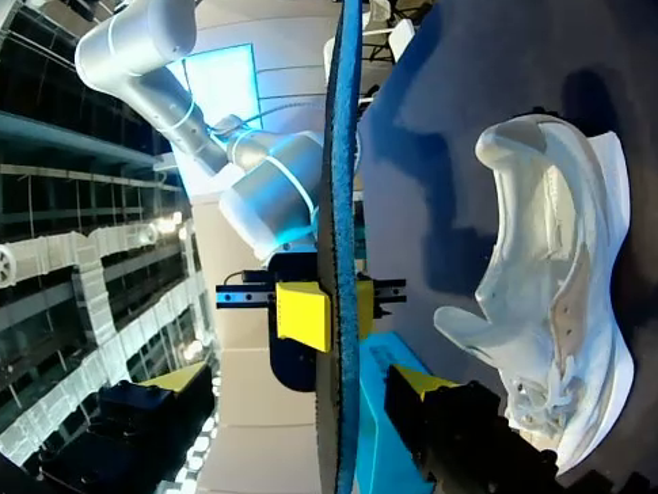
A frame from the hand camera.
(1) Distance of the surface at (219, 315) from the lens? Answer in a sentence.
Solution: From the lens, the surface at (219, 315) is about 2.51 metres away.
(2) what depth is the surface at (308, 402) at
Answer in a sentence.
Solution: The z-distance from the camera to the surface at (308, 402) is 2.30 metres.
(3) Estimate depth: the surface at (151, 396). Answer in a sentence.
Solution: The distance from the camera to the surface at (151, 396) is 0.06 metres.
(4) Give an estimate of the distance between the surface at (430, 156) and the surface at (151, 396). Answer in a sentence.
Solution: In the real scene, the surface at (430, 156) and the surface at (151, 396) are separated by 0.51 metres, point to point.
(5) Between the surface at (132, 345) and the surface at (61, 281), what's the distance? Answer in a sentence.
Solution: A string stretched from the surface at (132, 345) to the surface at (61, 281) would measure 1.92 metres.
